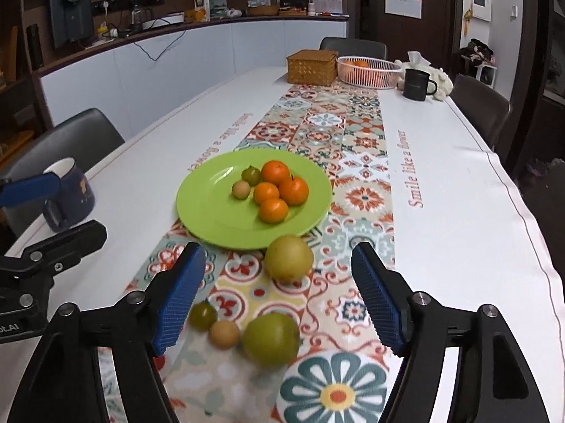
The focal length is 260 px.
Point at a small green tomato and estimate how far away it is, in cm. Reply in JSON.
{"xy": [203, 315], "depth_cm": 20.7}
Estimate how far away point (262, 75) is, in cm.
101.0
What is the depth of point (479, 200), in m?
0.35
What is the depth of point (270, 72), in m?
1.05
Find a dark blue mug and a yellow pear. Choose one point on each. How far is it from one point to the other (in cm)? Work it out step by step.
Dark blue mug: at (68, 193), depth ≈ 30.4 cm
Yellow pear: at (289, 258), depth ≈ 24.2 cm
Difference in the image plane ≈ 33.8 cm
Depth difference = 30.4 - 24.2 = 6.2 cm
Distance = √(difference in the image plane² + depth difference²) = √(33.8² + 6.2²) = 34.4 cm
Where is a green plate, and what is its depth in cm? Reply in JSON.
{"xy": [207, 210], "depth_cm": 35.0}
